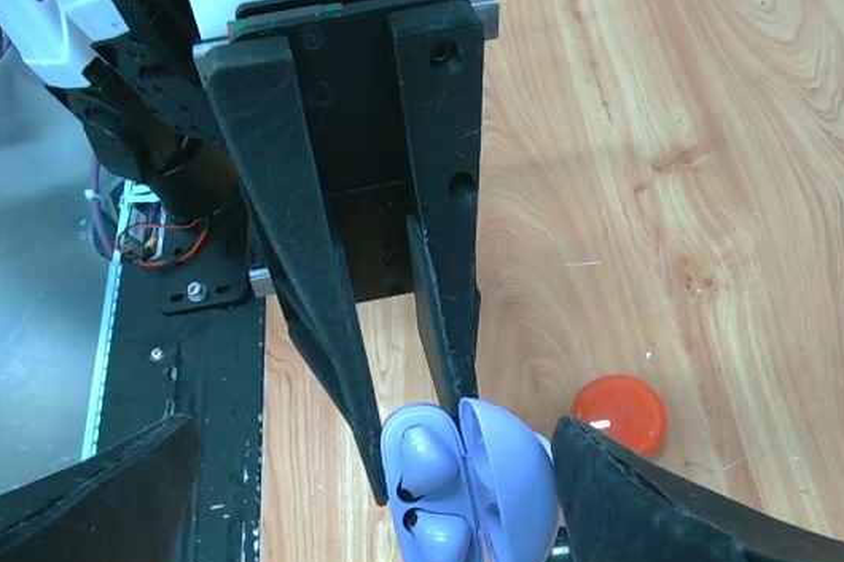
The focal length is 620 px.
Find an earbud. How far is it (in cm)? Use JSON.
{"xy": [441, 537], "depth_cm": 14.7}
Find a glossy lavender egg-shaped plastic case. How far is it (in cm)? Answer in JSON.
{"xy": [476, 483], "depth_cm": 15.2}
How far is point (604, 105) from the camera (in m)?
0.43
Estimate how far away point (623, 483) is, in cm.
10.3
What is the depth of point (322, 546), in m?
0.35
